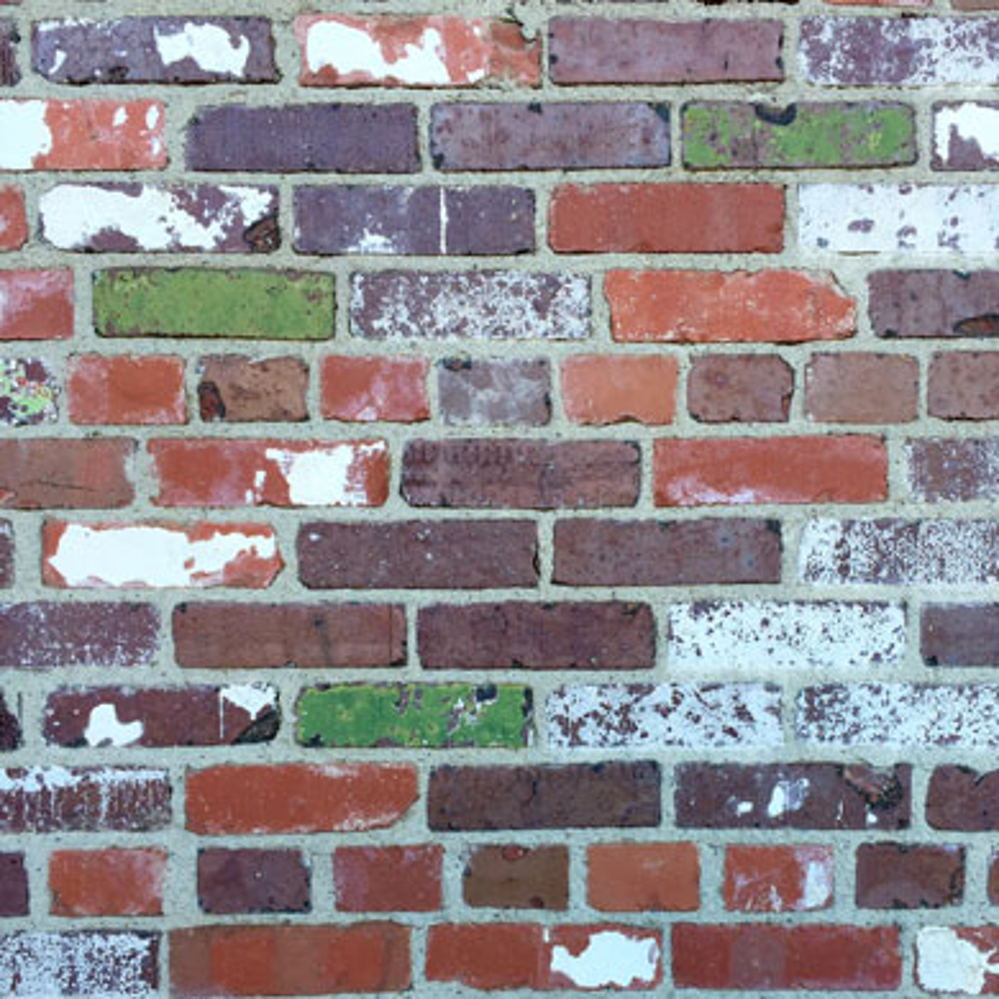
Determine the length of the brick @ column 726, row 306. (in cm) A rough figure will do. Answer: Probably 20 centimeters.
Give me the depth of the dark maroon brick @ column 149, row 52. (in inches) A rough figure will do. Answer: Somewhere near 60 inches.
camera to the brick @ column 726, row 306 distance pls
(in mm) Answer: About 1532 millimeters.
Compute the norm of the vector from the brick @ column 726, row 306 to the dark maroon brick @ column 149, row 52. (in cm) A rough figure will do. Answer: Approximately 52 centimeters.
